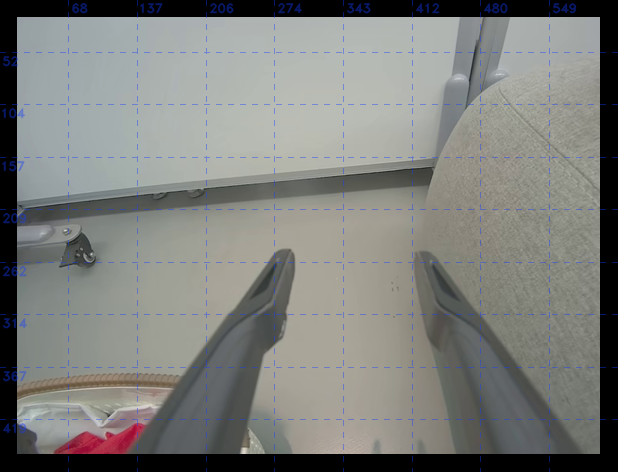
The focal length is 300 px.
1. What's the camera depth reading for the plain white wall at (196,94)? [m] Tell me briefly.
Depth: 0.580 m.
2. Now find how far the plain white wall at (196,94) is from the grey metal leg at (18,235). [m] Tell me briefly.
Straight line: 0.489 m.
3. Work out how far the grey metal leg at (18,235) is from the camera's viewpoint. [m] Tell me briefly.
The camera is 0.674 m from the grey metal leg at (18,235).
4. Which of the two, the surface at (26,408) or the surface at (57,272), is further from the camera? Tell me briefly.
That's the surface at (57,272).
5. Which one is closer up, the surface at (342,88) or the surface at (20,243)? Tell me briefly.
The closer one is the surface at (342,88).
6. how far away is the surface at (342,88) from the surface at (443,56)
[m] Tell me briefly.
0.177 m or so.
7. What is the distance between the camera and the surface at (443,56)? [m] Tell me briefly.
Looks like 0.495 m.
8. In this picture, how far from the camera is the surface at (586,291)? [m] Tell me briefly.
Around 0.126 m.
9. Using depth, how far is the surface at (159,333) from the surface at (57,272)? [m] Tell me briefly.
Somewhere around 0.347 m.
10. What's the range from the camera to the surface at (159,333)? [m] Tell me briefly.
Close to 0.543 m.
